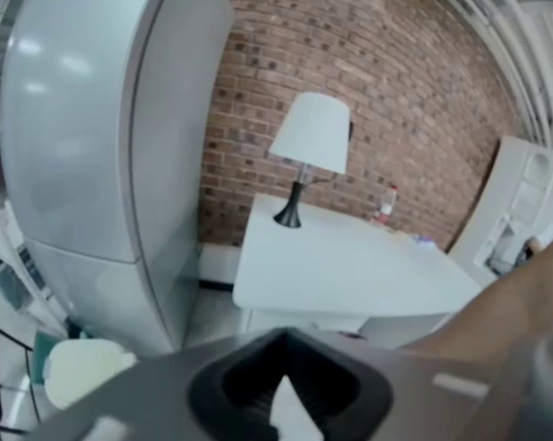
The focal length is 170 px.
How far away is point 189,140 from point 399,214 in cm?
121.9

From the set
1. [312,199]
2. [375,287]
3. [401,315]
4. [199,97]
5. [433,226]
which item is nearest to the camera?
[401,315]

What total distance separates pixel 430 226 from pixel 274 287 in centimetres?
144.4

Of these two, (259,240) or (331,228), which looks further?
(331,228)

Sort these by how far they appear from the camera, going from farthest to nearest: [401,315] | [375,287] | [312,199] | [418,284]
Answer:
1. [312,199]
2. [418,284]
3. [375,287]
4. [401,315]

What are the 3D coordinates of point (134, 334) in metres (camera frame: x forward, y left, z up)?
(0.425, 0.522, -0.394)

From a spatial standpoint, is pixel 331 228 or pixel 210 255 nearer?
pixel 331 228

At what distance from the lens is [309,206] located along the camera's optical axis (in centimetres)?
77.5

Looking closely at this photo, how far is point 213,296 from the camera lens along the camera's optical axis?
104.3 centimetres

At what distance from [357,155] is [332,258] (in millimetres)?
658

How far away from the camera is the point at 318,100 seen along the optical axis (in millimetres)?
349

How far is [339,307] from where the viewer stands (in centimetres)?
26.5

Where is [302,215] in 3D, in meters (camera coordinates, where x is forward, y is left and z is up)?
(0.640, -0.098, 0.020)

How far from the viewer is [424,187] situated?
91.4 cm

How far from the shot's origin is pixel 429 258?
0.646 meters

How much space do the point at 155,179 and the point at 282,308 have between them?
0.405 meters

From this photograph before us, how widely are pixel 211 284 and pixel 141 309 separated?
71.7cm

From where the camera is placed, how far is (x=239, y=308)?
1.009 meters

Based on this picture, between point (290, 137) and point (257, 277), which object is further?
point (290, 137)

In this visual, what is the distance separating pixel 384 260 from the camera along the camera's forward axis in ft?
1.589

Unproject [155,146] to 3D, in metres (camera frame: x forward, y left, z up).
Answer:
(0.330, 0.268, 0.173)

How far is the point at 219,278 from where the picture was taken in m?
1.041

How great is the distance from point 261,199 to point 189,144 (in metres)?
0.335
